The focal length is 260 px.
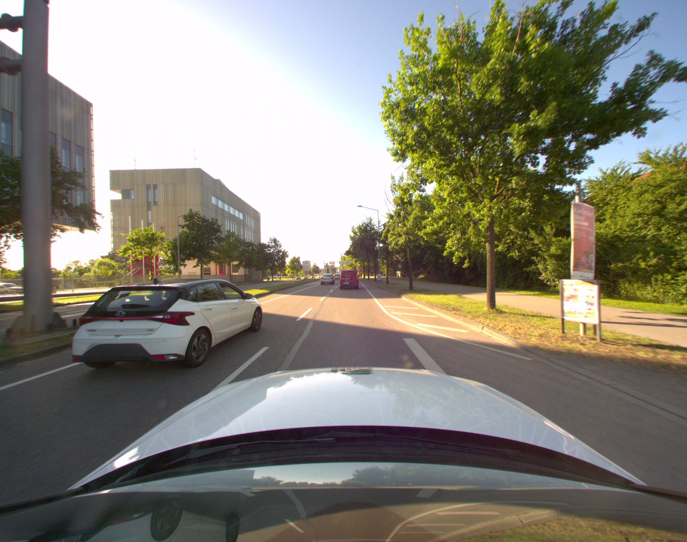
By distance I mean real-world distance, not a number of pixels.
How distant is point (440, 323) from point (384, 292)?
11535 millimetres

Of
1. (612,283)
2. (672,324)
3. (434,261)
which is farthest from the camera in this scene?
(434,261)

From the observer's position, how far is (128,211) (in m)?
50.8

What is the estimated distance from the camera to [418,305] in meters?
11.5

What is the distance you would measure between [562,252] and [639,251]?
433 centimetres

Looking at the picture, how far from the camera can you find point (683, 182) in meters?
11.3

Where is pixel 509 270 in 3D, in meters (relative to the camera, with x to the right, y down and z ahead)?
(12.19, 0.06, 19.49)

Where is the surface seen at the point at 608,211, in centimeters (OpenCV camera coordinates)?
(1484, -328, 1468)

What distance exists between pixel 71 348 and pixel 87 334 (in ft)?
0.66

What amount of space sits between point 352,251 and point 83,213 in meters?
44.3

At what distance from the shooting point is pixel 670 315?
7430 millimetres

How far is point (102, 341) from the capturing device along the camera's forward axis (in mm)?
3063

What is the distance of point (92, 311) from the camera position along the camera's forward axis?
127 inches

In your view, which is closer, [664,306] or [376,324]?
[376,324]

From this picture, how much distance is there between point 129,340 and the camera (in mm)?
3145

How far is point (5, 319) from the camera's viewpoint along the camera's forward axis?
36.9 ft

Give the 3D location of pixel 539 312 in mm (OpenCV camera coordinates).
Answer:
(6404, 1440, 8595)

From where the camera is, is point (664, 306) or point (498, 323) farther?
point (664, 306)

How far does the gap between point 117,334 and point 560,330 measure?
8.07m

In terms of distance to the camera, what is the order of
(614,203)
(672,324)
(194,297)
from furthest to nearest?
1. (614,203)
2. (672,324)
3. (194,297)

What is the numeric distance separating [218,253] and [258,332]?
45.2m

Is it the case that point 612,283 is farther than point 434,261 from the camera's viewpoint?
No

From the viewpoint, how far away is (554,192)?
26.2ft
